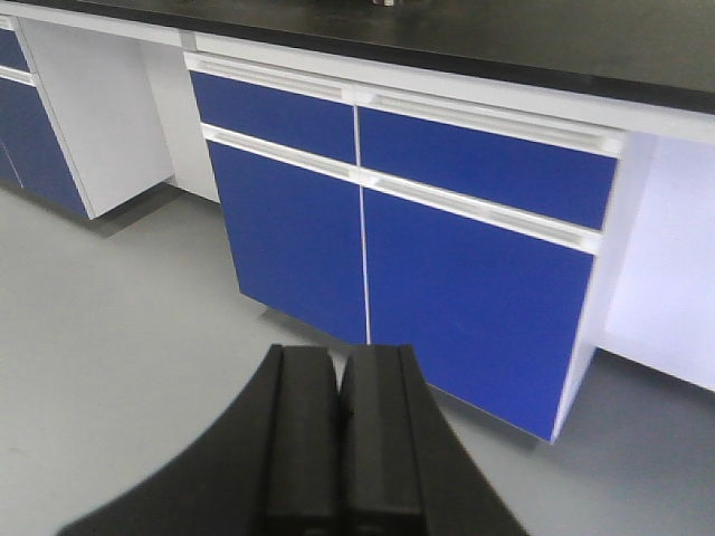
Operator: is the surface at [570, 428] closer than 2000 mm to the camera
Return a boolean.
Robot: True
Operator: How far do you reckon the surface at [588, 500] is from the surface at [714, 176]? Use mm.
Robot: Around 601 mm.
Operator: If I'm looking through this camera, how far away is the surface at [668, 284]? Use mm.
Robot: Its depth is about 1066 mm.
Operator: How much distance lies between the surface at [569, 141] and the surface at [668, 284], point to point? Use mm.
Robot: Roughly 550 mm.
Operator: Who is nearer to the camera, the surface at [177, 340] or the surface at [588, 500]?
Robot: That's the surface at [588, 500].
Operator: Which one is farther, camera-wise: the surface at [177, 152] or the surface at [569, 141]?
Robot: The farther one is the surface at [177, 152].
